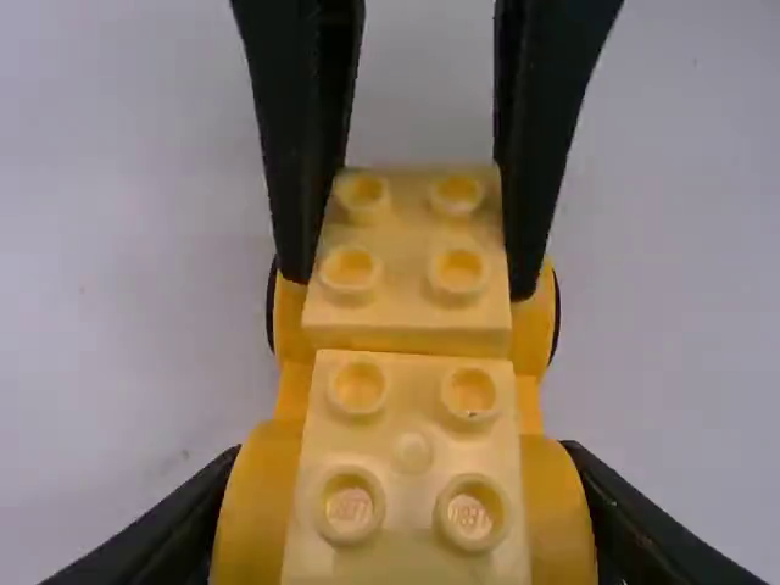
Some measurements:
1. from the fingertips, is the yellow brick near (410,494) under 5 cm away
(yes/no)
yes
